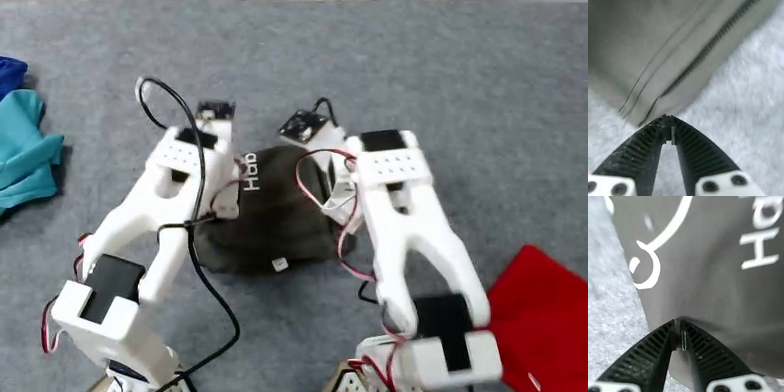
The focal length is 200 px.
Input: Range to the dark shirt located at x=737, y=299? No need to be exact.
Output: ~5 in
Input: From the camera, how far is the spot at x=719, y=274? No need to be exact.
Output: ~5 in
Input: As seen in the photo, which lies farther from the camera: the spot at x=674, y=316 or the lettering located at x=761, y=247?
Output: The spot at x=674, y=316
